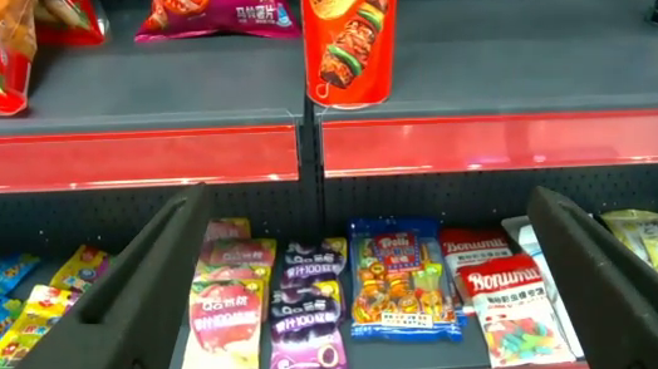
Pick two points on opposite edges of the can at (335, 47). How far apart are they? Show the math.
Physical size ≈ 6.2 cm
Opposite edges: (304, 47), (393, 47)
Size in the image = 393 - 304 = 89 px
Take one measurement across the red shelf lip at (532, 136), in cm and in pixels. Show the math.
Physical size ≈ 3.8 cm
Opposite edges: (532, 114), (534, 167)
Size in the image = √((534 - 532)² + (167 - 114)²) = 53 px
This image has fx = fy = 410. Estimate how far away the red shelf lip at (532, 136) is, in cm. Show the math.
Depth = focal length · physical size / size in the image = 410 · 3.8 / 53 = 29.4 cm
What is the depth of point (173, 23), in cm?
41.6
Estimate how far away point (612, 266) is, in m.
0.09
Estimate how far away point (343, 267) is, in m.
0.69
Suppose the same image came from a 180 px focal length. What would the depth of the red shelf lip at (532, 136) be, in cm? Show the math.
Depth = focal length · physical size / size in the image = 180 · 3.8 / 53 = 12.9 cm
